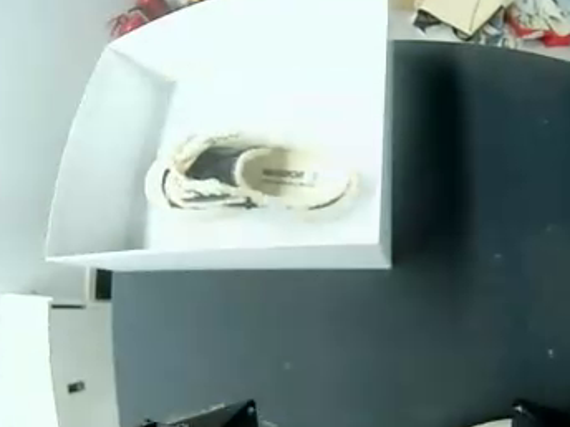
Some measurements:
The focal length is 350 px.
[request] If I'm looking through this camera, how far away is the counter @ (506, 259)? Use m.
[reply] 0.306 metres
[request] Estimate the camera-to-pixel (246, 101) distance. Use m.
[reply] 0.461 metres
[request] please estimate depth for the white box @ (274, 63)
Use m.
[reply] 0.465 metres
